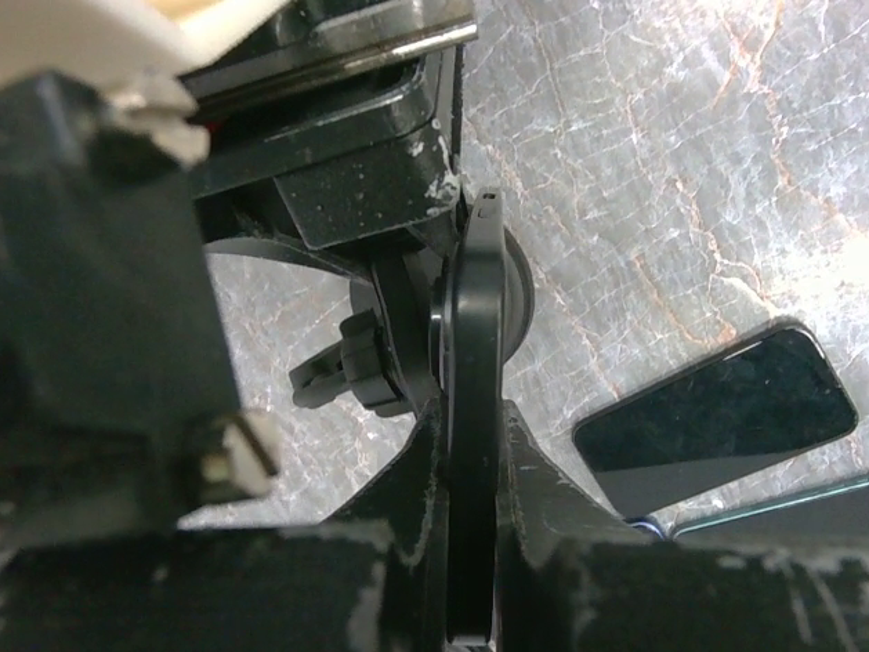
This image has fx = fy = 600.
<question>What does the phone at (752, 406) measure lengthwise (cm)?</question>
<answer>It's 14.4 centimeters long.</answer>
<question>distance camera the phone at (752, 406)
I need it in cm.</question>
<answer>About 33.0 centimeters.</answer>
